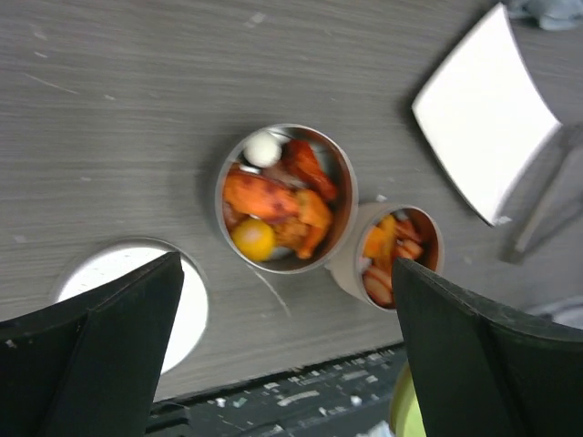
how far do the fingers have to go forward to get to the lid at pixel <122, 257>
Answer in mm.

About 89 millimeters.

how far do the fingers have to go forward to get to the food at pixel <253, 236>
Answer in mm.

About 115 millimeters.

Would you need to slide right to line up with the lid at pixel <122, 257>? True or false?

False.

distance left right from fingers to the food at pixel <253, 236>? Answer in mm.

33 millimeters to the left.

